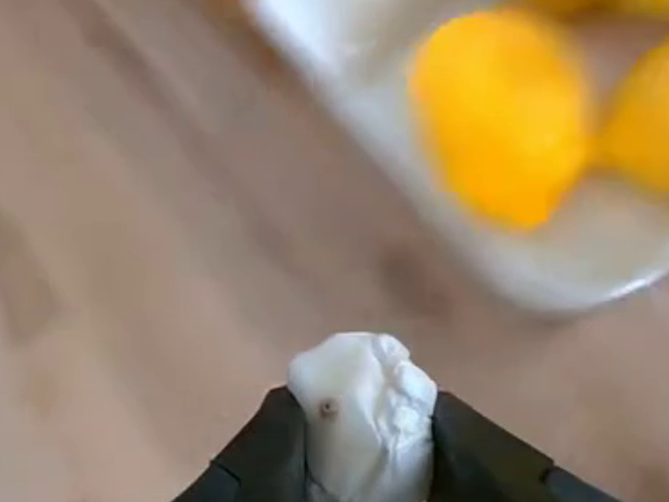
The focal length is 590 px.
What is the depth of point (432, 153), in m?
0.19
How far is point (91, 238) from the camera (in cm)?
26.0
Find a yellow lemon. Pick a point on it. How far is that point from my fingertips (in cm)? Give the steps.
Where the fingertips would meet: pixel (385, 418), depth ≈ 10.9 cm
Yellow lemon: pixel (497, 73), depth ≈ 17.3 cm
Forward = object depth − fingertip depth = 17.3 − 10.9 = 6.4 cm
Right of the fingertips ≈ 3.9 cm
Down from the fingertips ≈ -9.0 cm
Straight-line distance = √(forward² + right² + down²) = √(6.4² + 3.9² + (-9.0)²) = 11.7 cm
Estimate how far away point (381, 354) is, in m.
0.10
